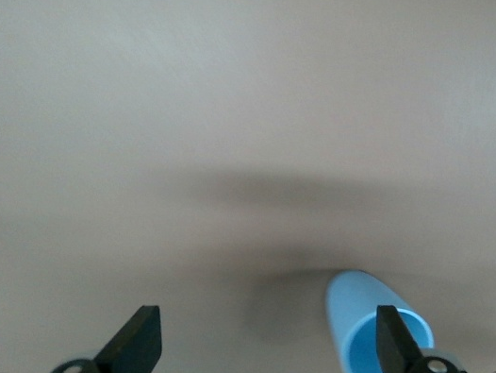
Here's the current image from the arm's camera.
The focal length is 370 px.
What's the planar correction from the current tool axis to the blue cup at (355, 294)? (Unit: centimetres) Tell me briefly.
You'd move 6.8 centimetres to the right and 6.0 centimetres down.
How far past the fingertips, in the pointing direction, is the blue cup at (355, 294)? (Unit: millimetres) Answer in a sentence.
The approach-axis offset between the TCP and the blue cup at (355, 294) is 162 millimetres.
